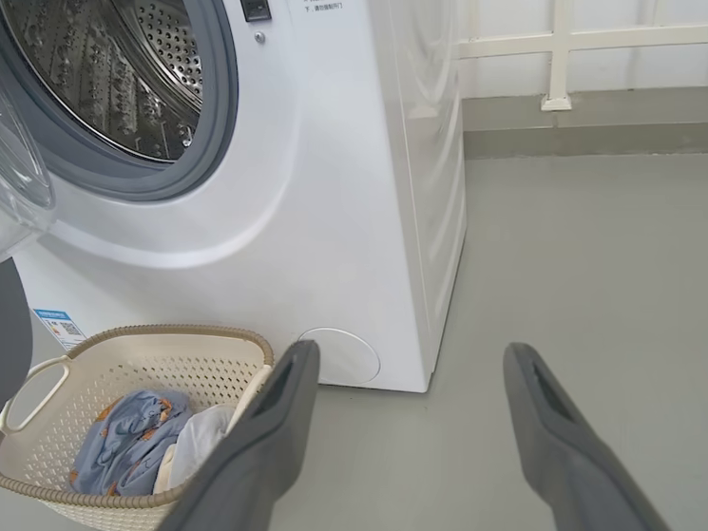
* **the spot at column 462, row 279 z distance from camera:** 0.767 m
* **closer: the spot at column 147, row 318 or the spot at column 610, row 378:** the spot at column 610, row 378
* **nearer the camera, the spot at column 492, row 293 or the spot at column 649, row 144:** the spot at column 492, row 293
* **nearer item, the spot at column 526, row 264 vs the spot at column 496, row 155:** the spot at column 526, row 264
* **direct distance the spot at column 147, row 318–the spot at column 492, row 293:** 0.494 m
